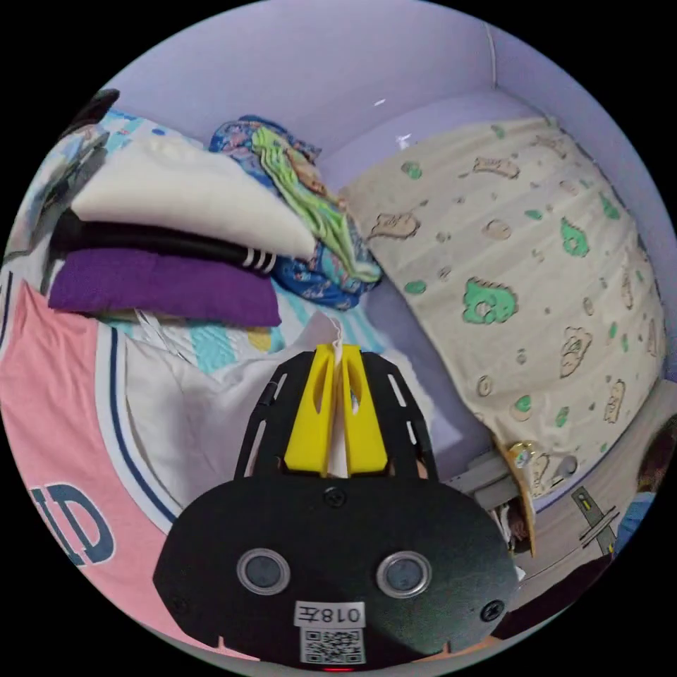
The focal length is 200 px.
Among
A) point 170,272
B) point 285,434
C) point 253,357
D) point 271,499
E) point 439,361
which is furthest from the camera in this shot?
point 439,361

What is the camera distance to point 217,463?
0.19 meters

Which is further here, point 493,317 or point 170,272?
point 493,317

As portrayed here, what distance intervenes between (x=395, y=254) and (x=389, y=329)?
37.2 cm

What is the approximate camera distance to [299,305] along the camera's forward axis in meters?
0.60

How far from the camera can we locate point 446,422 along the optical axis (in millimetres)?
901

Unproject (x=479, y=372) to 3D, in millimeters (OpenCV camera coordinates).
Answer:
(611, 122, 749)

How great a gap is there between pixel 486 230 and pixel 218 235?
3.258 feet

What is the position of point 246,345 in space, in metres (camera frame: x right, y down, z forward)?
(-0.178, 0.001, 0.343)

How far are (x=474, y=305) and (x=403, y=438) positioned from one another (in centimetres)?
86.3

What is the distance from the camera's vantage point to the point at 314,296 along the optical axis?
0.66m

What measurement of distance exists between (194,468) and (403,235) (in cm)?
104.1

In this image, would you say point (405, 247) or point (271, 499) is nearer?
point (271, 499)

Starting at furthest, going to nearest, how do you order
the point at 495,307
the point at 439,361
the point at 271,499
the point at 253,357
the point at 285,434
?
the point at 439,361 > the point at 495,307 > the point at 253,357 > the point at 285,434 > the point at 271,499

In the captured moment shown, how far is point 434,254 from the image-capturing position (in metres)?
0.77

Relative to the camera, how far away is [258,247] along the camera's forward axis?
0.30 m

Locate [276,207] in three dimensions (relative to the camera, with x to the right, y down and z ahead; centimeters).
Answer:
(-11.9, -25.0, 29.8)

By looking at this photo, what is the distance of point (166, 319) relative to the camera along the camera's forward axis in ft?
0.67

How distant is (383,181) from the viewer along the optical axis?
83.9 cm

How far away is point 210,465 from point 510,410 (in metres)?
1.14

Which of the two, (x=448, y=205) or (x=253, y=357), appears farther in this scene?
(x=448, y=205)

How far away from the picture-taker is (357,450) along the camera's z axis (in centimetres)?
6.5

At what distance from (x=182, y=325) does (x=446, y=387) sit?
103.3cm
